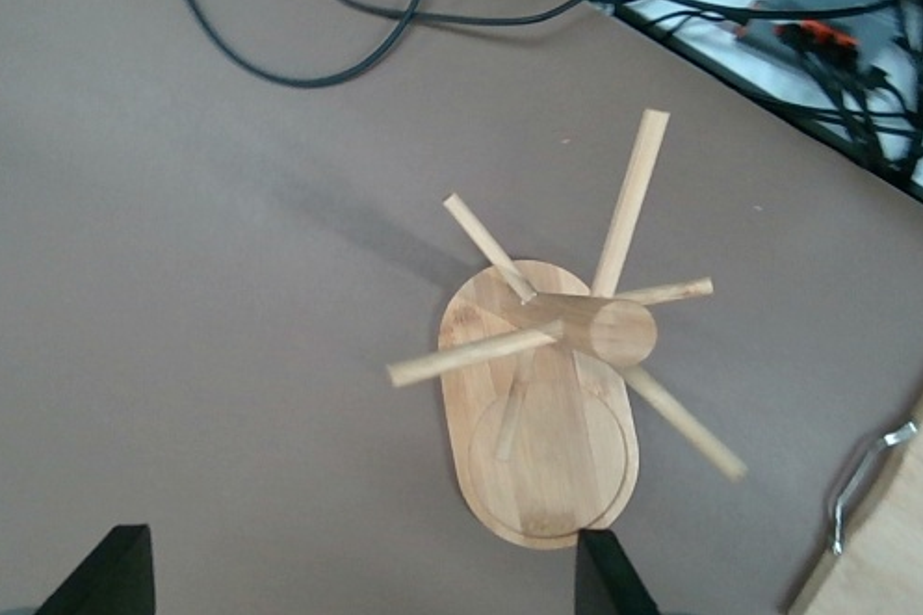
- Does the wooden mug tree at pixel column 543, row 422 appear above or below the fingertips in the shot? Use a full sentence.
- In the shot, the wooden mug tree at pixel column 543, row 422 is above the fingertips.
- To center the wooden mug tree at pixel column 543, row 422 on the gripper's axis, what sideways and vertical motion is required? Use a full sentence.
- Aligning the claw with the wooden mug tree at pixel column 543, row 422 in the gripper's own frame takes 11.1 centimetres to the right and 6.4 centimetres down.
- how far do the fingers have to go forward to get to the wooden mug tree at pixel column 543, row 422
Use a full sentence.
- Along the tool axis, the wooden mug tree at pixel column 543, row 422 sits beyond the tool tip by 37.3 centimetres.
